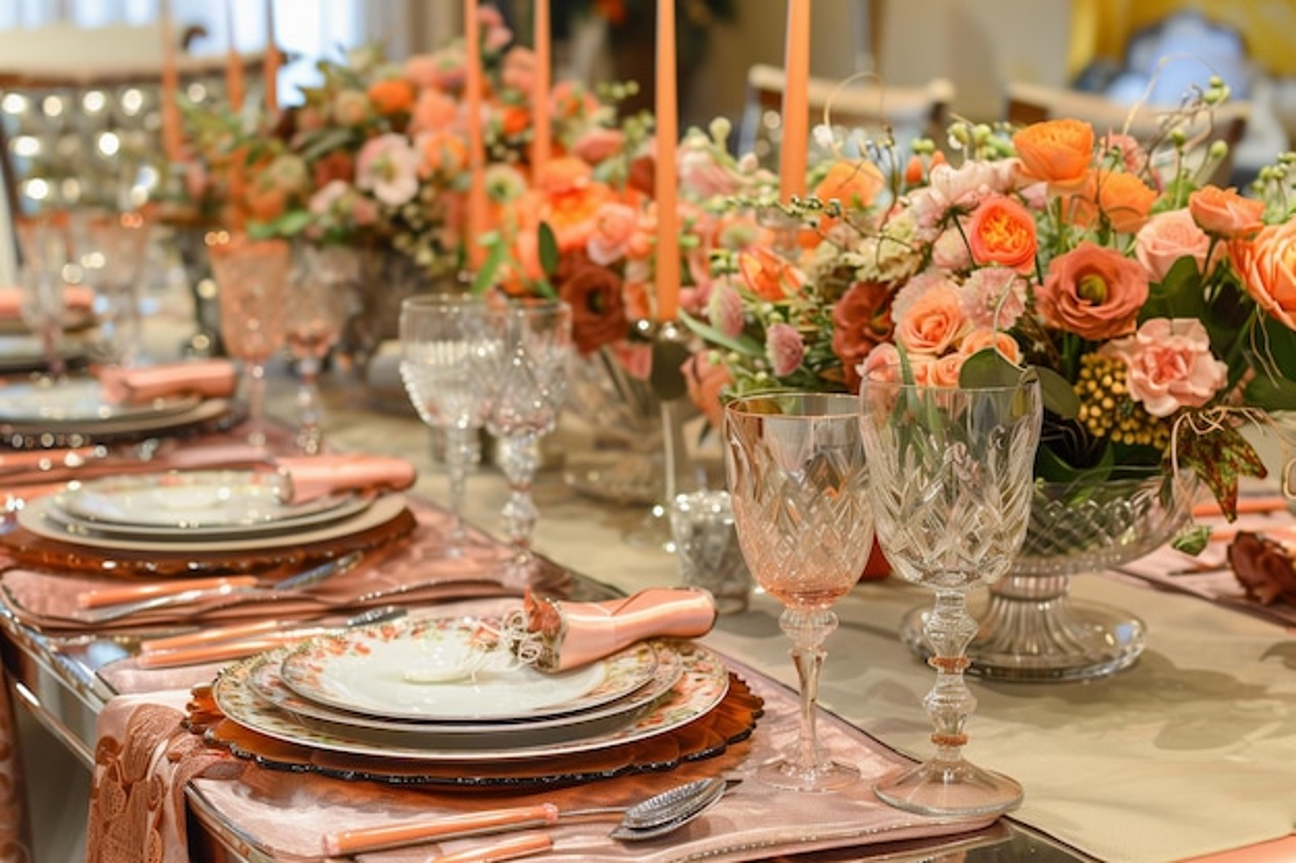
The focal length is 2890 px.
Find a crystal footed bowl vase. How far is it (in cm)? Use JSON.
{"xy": [1048, 568], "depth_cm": 175.5}
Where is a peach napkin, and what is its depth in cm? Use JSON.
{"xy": [168, 381], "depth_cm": 254.9}
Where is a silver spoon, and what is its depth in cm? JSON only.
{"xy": [545, 814], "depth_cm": 145.1}
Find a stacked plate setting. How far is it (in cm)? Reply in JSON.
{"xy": [462, 696], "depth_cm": 158.1}
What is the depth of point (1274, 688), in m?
1.735
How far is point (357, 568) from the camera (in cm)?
197.1
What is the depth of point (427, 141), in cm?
261.3
